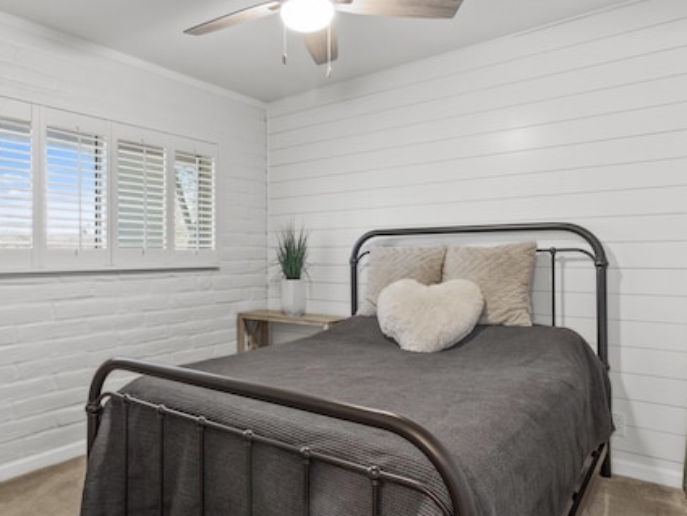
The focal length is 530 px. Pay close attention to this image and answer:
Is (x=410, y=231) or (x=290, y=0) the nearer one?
(x=290, y=0)

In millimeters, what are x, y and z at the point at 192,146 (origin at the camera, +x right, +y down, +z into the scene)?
(-1076, -782, 3655)

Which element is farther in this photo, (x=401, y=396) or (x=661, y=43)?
(x=661, y=43)

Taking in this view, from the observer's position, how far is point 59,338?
2.80 meters

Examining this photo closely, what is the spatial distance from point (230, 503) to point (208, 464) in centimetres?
14

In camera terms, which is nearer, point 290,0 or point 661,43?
point 290,0

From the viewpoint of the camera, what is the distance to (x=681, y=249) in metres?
2.80

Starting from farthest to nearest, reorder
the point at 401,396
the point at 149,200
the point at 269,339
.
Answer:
1. the point at 269,339
2. the point at 149,200
3. the point at 401,396

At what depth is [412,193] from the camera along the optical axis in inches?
142

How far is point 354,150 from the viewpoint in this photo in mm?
3867

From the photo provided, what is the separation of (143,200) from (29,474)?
1.74m

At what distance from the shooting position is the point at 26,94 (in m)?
2.68

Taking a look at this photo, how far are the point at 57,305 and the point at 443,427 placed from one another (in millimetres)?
2316

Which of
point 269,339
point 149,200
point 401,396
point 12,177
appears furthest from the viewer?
point 269,339

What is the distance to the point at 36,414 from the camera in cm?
267

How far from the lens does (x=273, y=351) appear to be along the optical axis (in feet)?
8.08

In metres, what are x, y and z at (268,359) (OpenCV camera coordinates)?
(-0.34, 0.45, 2.28)

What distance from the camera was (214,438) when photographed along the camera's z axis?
1596 mm

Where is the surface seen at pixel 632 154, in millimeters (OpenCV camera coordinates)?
(1460, -519, 2924)

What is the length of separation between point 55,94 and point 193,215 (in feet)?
3.86

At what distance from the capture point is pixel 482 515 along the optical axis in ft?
3.87

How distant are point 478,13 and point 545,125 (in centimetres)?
72

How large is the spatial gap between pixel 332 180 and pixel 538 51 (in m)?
1.53
